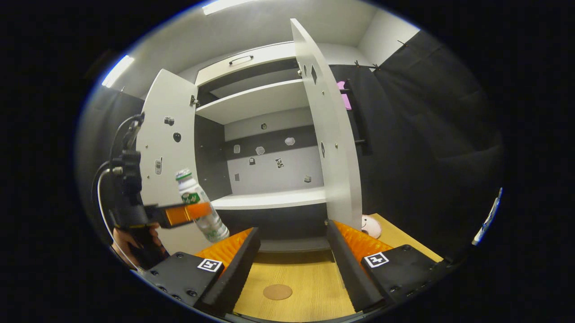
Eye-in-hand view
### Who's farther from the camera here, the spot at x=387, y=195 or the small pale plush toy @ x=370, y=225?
the spot at x=387, y=195

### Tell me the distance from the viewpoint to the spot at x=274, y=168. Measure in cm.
about 76.1 centimeters

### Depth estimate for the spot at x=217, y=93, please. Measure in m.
about 0.596 meters

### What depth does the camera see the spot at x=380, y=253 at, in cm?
about 6.2 centimeters

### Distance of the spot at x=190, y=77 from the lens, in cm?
about 43.1 centimeters

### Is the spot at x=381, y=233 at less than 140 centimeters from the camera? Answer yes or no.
yes

